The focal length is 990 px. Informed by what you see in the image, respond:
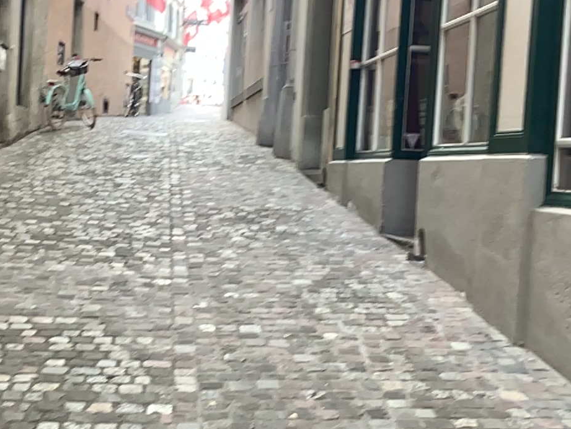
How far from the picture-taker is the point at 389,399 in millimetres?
3749

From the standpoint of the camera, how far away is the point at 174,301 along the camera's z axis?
495 cm

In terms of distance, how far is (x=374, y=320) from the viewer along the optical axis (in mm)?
4793

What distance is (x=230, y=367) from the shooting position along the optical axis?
4031 millimetres

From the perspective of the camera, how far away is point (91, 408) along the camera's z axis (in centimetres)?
349

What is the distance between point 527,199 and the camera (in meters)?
4.50

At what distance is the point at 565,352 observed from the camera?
161 inches
